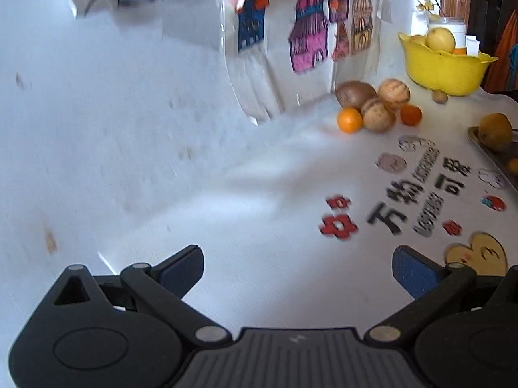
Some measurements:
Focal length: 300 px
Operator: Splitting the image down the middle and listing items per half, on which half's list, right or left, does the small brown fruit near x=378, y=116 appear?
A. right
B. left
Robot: A
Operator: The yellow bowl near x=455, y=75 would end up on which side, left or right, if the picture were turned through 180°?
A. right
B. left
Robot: B
